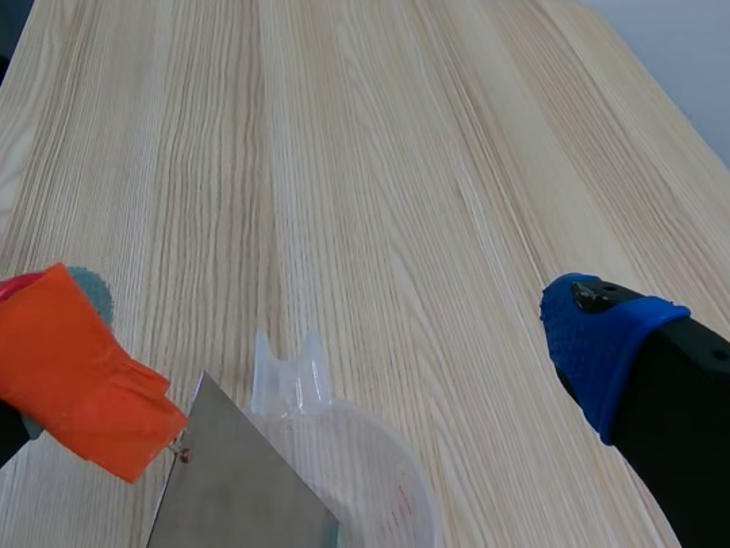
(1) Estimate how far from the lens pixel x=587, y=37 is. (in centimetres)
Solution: 56.7
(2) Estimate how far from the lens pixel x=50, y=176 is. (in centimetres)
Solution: 36.3
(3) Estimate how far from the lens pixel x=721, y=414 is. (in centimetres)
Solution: 7.0
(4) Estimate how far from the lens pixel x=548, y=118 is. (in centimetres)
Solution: 46.8
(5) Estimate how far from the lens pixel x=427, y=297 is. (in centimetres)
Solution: 33.6
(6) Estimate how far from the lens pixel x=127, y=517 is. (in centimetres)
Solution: 24.2
